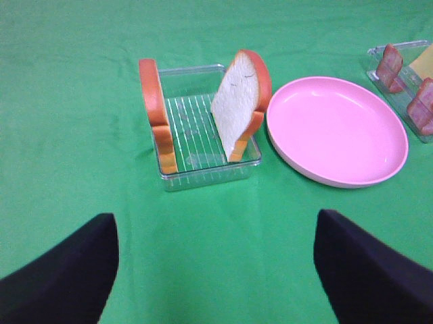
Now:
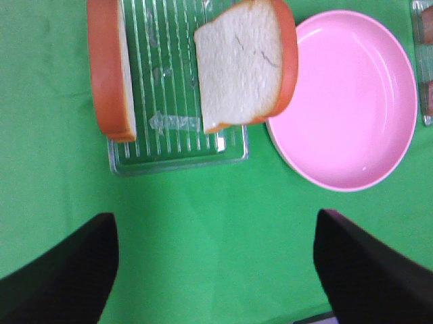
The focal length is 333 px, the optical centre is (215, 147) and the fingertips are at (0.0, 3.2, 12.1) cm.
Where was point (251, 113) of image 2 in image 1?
[249, 113]
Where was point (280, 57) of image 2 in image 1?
[254, 68]
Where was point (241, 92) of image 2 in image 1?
[241, 109]
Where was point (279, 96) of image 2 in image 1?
[259, 87]
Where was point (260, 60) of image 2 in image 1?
[245, 80]
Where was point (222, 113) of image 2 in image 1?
[235, 134]
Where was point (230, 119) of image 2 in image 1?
[240, 131]
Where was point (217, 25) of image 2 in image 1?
[220, 89]
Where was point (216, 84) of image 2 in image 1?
[228, 121]
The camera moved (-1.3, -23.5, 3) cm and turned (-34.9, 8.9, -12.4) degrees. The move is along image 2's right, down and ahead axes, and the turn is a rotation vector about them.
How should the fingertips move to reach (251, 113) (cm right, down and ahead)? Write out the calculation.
Same point in image 1: (249, 113)
Lens distortion: small
With the camera's turn undone = (249, 113) rotated by (34.9, -8.9, 12.4) degrees = (234, -131)
Parallax in y = -131 - 113 = -244 px
Pixels from centre = -131 - 147 = -278 px
Depth = (focal length · move down - pixels from centre · move ahead) / parallax = (333 · (-23.5) - (-278) · 3) / (-244) = (-7825.5 - (-834)) / (-244) = -6991.5 / (-244) = 28.7 cm
Right of the camera = (x - centre x) · depth / focal length = (251 - 215) · 28.7 / 333 = 3.1 cm
Down from the camera = (y - centre y) · depth / focal length = (113 - 147) · 28.7 / 333 = -2.9 cm
Offset = (right, down, depth) - fingertips = (3.1, -2.9, 28.7) - (0.0, 3.2, 12.1) = (3.1, -6.1, 16.6) cm
Between the fingers? no
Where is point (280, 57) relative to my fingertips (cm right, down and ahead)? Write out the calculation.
Same point in image 1: (254, 68)
Lens distortion: small
With the camera's turn undone = (254, 68) rotated by (34.9, -8.9, 12.4) degrees = (258, -209)
Parallax in y = -209 - 57 = -266 px
Pixels from centre = -209 - 147 = -356 px
Depth = (focal length · move down - pixels from centre · move ahead) / parallax = (333 · (-23.5) - (-356) · 3) / (-266) = (-7825.5 - (-1068)) / (-266) = -6757.5 / (-266) = 25.4 cm
Right of the camera = (x - centre x) · depth / focal length = (280 - 215) · 25.4 / 333 = 5.0 cm
Down from the camera = (y - centre y) · depth / focal length = (57 - 147) · 25.4 / 333 = -6.9 cm
Offset = (right, down, depth) - fingertips = (5.0, -6.9, 25.4) - (0.0, 3.2, 12.1) = (5.0, -10.1, 13.3) cm
Between the fingers? no
